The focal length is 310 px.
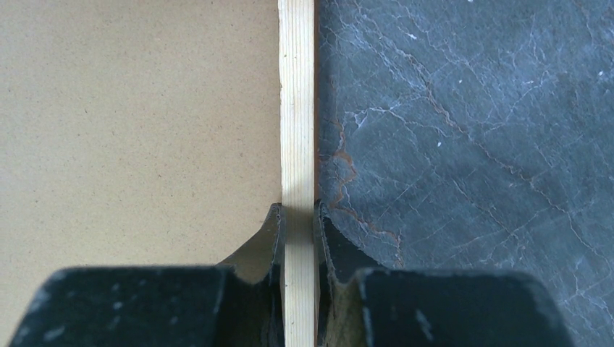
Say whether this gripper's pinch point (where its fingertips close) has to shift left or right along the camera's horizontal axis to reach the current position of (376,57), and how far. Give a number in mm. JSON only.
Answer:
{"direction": "right", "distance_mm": 34}

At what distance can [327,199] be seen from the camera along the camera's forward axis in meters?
0.160

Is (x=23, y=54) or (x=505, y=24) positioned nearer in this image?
(x=505, y=24)

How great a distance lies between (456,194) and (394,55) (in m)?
0.072

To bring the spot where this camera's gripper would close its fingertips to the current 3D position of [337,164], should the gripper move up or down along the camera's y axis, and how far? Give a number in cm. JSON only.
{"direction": "up", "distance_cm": 2.2}

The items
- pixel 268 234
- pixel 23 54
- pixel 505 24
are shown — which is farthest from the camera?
pixel 23 54

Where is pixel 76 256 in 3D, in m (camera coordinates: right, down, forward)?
(-0.130, 0.046, 0.176)

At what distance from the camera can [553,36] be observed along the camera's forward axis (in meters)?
0.131

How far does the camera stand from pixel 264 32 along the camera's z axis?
0.450ft

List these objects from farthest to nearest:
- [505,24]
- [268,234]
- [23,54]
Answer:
[23,54] → [505,24] → [268,234]

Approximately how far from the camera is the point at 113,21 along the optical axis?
14.4 cm

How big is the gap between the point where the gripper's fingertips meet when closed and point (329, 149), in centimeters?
3.2

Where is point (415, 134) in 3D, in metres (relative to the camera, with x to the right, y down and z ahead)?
(0.052, -0.019, 0.147)

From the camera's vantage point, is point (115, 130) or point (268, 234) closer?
point (268, 234)

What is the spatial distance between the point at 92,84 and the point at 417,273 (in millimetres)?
174

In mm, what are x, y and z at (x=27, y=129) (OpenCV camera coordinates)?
(-145, -24, 162)

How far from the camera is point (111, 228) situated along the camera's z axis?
16.9 cm

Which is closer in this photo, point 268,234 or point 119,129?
point 268,234

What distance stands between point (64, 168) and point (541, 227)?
0.243 metres

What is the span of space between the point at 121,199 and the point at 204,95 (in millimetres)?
73

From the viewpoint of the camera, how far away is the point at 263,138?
0.148 m

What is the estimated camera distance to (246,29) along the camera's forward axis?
0.138 metres

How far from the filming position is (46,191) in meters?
0.168

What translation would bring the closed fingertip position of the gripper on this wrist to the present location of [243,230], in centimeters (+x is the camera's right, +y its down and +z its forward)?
(-3.0, 1.2, 1.1)

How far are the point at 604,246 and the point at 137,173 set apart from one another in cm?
23.0

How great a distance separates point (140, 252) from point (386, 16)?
0.172m

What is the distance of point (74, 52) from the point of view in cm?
14.9
